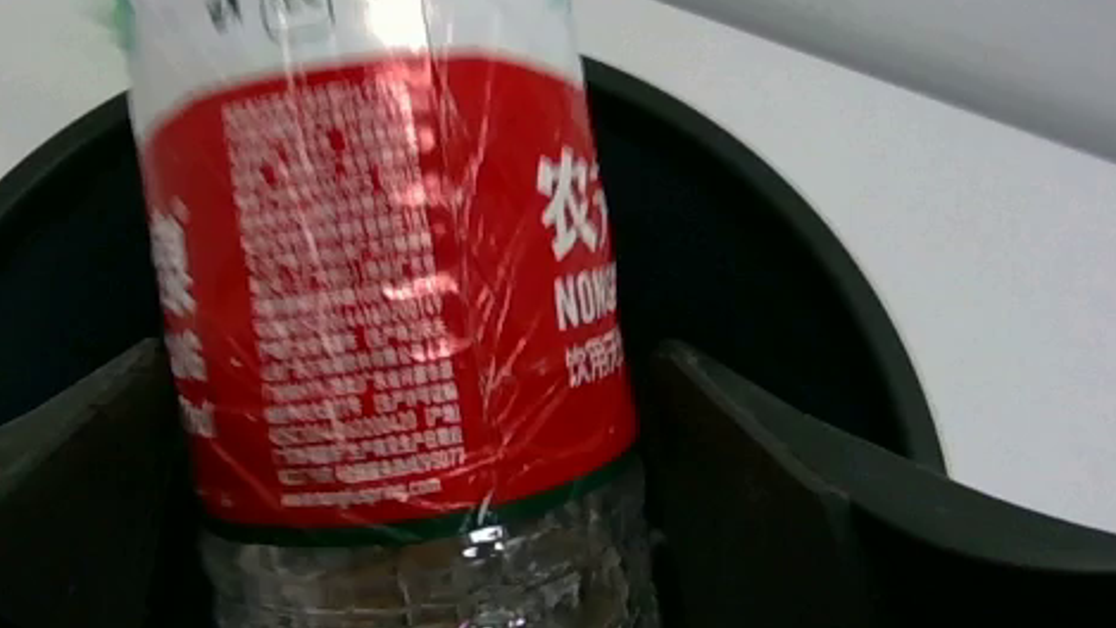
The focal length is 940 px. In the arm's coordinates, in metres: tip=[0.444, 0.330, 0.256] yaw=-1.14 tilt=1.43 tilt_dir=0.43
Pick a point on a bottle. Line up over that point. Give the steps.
Bottle: pixel (377, 262)
Where the gripper would land: (411, 361)
Error right in the image ~ -0.003 m
Error up in the image ~ -0.006 m (as if seen from straight overhead; perspective puts the point's pixel above the landing spot)
Image right, in the arm's axes = (cos(yaw), sin(yaw)) = (cos(-1.14), sin(-1.14)) = (0.418, -0.909)
Image up, in the arm's axes = (-sin(yaw), cos(yaw)) = (0.909, 0.418)
Move = error right * image right + error up * image up = -0.003 * (0.418, -0.909) + (-0.006) * (0.909, 0.418) = (-0.007, 0.000) m
New position = tip + move = (0.444, 0.330) + (-0.007, 0.000) = (0.437, 0.330) m
Length of the move = sqrt((-0.007)**2 + 0.000**2) = 0.007 m
Lined up to begin with (within 0.02 m)? 0.007 < 0.02, so yes
